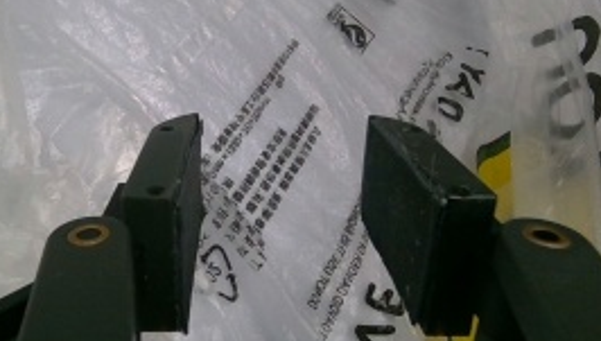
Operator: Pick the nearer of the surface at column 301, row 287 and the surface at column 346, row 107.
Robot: The surface at column 301, row 287
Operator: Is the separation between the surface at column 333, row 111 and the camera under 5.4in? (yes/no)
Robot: No
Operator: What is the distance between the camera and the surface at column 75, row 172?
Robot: Roughly 5.1in
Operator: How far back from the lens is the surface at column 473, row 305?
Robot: Roughly 3.3in
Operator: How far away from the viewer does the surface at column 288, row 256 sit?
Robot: Roughly 6.1in
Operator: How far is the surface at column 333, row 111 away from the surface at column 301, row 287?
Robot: Roughly 2.7in
